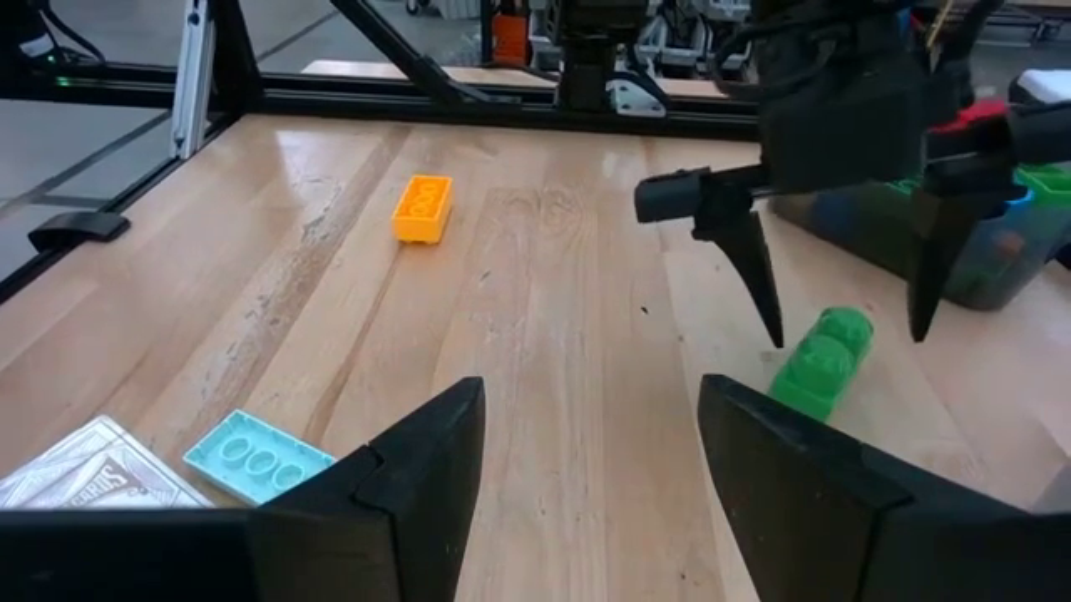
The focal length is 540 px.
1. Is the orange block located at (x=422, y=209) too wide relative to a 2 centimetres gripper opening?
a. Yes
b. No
a.
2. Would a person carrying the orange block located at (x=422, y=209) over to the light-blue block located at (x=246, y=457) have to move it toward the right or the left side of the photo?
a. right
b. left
b.
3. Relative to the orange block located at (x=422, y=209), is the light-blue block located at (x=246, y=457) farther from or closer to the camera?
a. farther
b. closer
b.
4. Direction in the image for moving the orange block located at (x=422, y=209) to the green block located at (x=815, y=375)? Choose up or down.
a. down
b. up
a.
